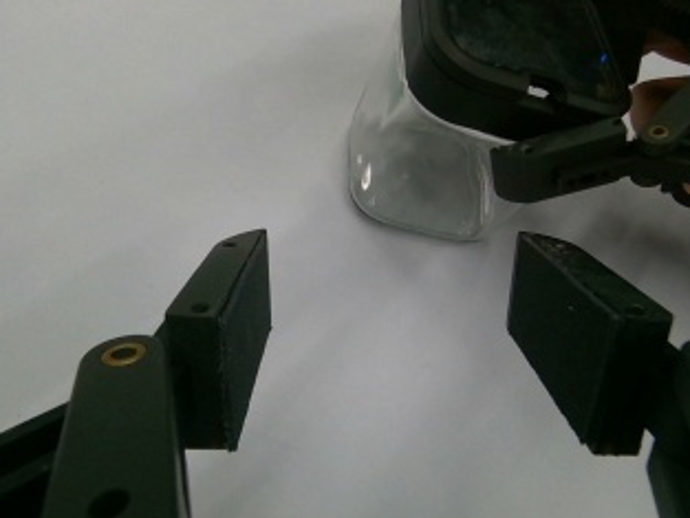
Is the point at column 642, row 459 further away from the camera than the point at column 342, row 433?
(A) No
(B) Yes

(B) Yes

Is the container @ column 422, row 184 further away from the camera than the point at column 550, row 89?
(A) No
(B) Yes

(B) Yes

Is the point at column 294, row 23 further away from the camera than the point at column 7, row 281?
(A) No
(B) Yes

(B) Yes

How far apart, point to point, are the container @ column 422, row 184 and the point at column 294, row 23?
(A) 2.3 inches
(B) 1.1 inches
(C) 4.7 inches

(C) 4.7 inches

